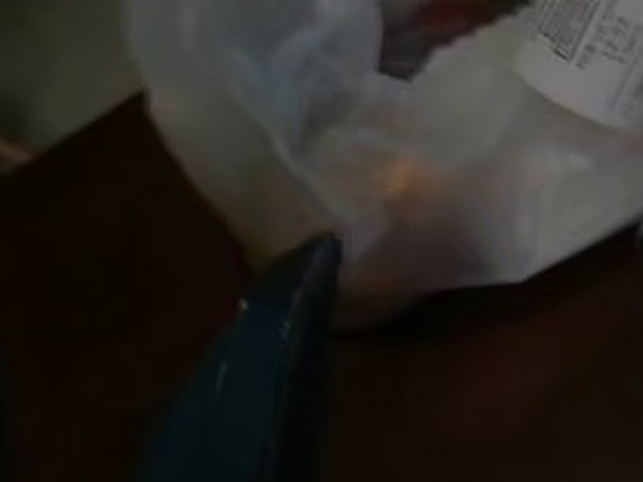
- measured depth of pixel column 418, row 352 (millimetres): 309
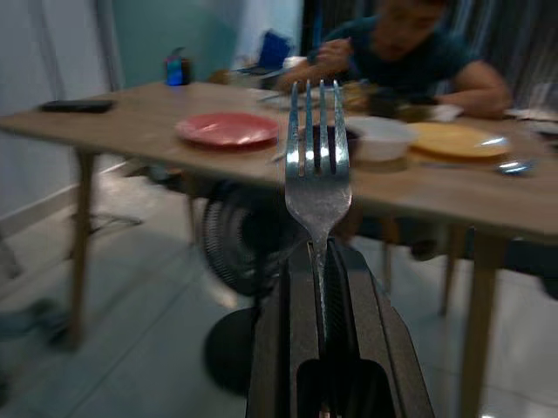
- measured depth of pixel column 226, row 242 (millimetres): 862
